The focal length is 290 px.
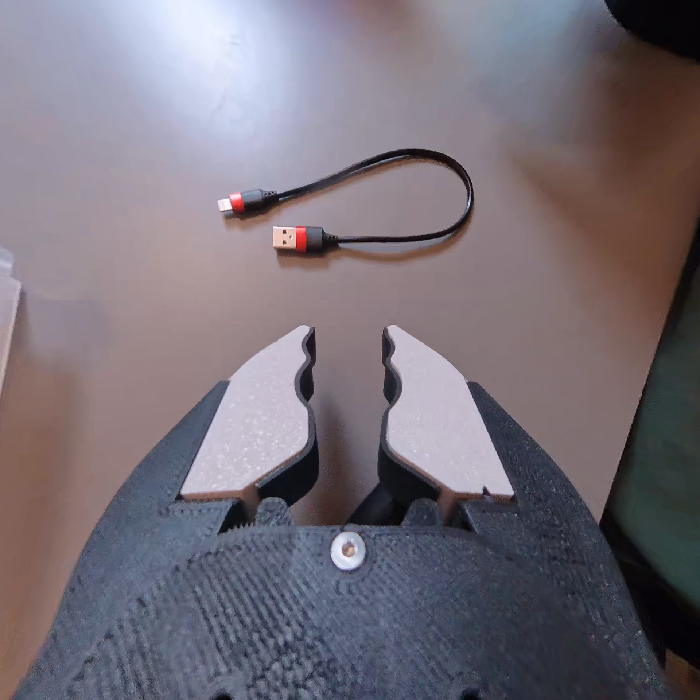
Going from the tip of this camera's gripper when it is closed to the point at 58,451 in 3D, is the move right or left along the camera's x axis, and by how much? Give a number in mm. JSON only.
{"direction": "left", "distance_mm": 146}

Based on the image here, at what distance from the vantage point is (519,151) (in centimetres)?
19.0

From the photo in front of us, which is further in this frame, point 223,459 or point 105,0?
point 105,0

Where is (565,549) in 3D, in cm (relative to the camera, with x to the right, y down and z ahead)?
(4.0, 3.7, 5.4)

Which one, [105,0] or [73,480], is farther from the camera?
[105,0]

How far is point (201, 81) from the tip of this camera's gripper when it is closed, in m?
0.175

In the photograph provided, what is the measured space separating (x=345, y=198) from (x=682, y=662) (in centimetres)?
42.0

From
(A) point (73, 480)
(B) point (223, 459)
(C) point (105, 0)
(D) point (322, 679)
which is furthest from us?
(C) point (105, 0)

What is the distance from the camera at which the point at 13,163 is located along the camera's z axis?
0.518ft

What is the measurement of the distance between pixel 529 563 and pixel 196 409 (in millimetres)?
84

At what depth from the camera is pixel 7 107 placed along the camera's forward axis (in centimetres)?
16.0

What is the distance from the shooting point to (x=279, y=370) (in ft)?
0.320

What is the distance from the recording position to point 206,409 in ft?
0.271

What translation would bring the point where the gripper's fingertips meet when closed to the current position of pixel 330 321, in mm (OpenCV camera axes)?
(-11, -7, 24)

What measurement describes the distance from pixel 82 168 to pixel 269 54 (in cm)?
12.8

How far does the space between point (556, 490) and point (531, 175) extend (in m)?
0.204

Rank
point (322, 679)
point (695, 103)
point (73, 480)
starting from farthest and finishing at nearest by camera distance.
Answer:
point (695, 103)
point (73, 480)
point (322, 679)

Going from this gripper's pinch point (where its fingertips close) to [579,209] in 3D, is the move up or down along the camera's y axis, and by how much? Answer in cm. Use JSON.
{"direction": "up", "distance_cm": 8.2}

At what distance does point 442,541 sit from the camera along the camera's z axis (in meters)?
0.051

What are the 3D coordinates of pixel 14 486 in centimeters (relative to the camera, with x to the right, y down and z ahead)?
(-16.5, 6.7, 14.4)

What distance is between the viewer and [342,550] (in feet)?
0.171

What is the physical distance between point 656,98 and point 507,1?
122mm

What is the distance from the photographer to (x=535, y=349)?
17.9 cm

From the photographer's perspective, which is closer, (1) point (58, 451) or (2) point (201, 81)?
(1) point (58, 451)

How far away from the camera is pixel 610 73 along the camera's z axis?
7.95 inches

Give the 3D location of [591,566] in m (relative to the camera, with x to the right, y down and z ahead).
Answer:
(0.043, 0.038, 0.052)

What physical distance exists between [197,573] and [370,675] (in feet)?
0.096
